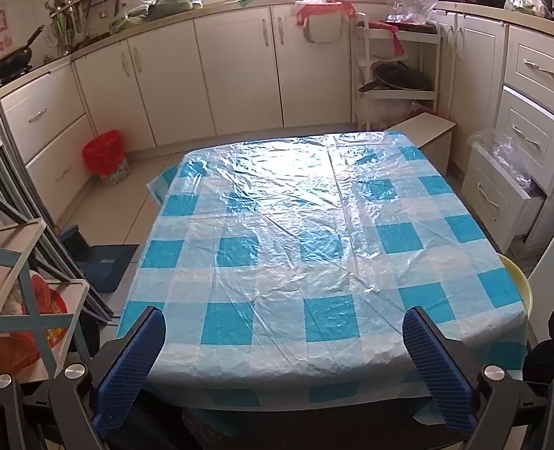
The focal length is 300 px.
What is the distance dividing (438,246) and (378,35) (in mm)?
1020

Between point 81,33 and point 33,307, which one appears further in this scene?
point 81,33

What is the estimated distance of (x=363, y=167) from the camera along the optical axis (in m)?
0.522

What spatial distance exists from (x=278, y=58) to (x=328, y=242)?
1218 mm

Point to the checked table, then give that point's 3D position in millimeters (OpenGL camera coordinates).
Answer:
(323, 250), at (60, -33, -380)

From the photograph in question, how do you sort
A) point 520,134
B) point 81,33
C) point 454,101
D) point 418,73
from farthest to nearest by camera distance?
point 81,33 > point 418,73 > point 454,101 > point 520,134

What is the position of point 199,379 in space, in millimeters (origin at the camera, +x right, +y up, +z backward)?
(-78, -155, -261)

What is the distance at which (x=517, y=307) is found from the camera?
0.831 feet

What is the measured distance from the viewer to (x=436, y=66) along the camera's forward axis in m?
1.064

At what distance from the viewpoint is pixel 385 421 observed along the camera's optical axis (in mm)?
534

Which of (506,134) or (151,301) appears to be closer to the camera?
(151,301)

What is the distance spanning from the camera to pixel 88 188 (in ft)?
4.693

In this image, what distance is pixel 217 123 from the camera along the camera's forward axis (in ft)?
4.956

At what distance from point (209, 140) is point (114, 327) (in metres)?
1.209

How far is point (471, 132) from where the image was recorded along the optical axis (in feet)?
3.116

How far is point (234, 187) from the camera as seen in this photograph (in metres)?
0.514

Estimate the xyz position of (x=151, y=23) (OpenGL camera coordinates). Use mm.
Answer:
(-622, 990, -1111)

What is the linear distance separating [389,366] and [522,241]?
857 mm
